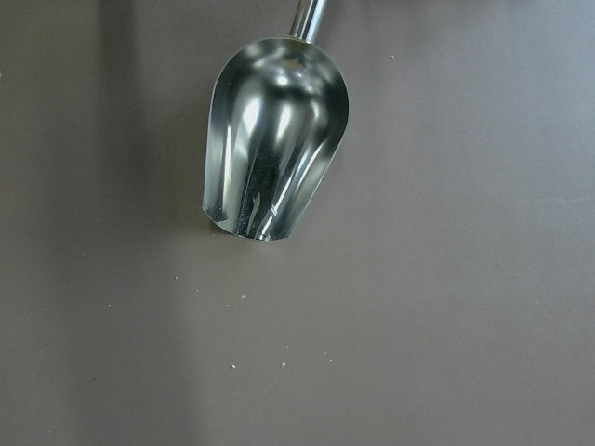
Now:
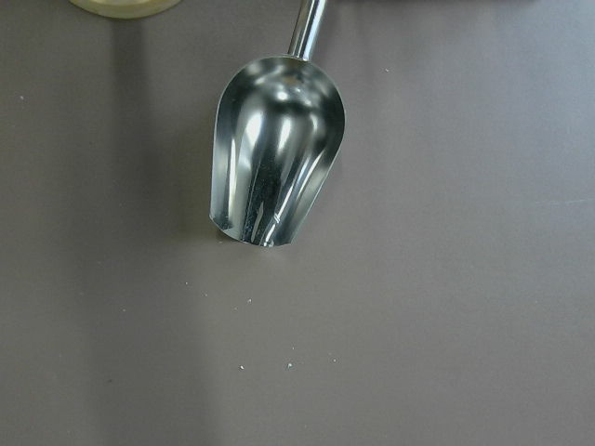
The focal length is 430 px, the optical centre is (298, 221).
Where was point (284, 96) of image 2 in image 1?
[285, 81]
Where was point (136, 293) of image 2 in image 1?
[122, 287]
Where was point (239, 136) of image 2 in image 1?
[235, 122]
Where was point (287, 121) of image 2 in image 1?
[287, 107]
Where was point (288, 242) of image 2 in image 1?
[286, 236]
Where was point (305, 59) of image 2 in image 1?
[308, 41]
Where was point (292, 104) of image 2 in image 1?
[292, 90]
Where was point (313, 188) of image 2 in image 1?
[313, 179]
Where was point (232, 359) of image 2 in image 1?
[224, 357]
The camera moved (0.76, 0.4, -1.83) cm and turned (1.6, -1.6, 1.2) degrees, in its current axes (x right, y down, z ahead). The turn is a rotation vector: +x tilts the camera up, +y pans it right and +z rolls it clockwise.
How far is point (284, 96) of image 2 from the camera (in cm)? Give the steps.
Match in image 1: (285, 81)
Lens distortion: small
With the camera's turn undone = (285, 81) rotated by (-1.6, 1.6, -1.2) degrees = (294, 94)
Disparity in x = 294 − 284 = 10 px
Pixels from centre = 294 − 298 = -4 px
Depth = (focal length × move right − pixels from centre × move ahead) ÷ disparity = (430 × 0.76 − (-4) × (-1.83)) ÷ 10 = (326.8 − 7.32) ÷ 10 = 319.48 ÷ 10 = 31.9 cm
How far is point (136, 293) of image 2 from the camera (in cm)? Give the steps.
Match in image 1: (122, 287)
Lens distortion: small
With the camera's turn undone = (122, 287) rotated by (-1.6, 1.6, -1.2) degrees = (137, 302)
Disparity in y = 302 − 293 = 9 px, too small to triangulate
Depth by eye ≈ 34.9 cm
